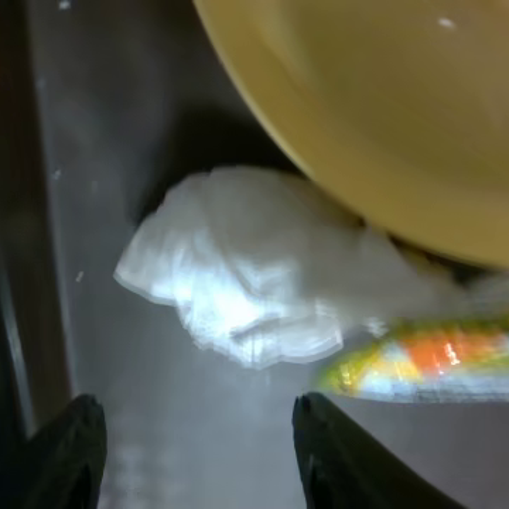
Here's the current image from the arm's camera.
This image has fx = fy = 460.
how far is the hand from the yellow plate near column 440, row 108 at the finger tips
Use centimeters. Answer in JSON.
Answer:
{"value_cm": 8.9}
